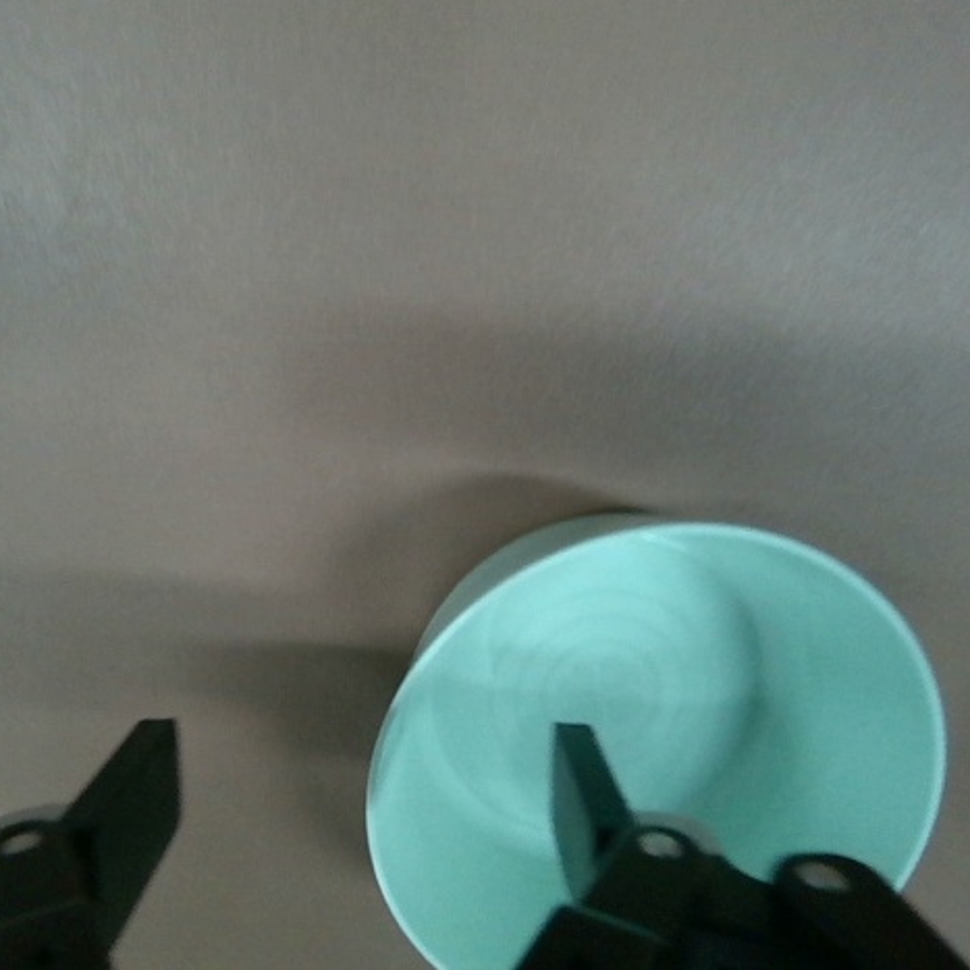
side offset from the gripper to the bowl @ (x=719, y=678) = Right: 85mm
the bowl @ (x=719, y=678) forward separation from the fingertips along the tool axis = 32mm
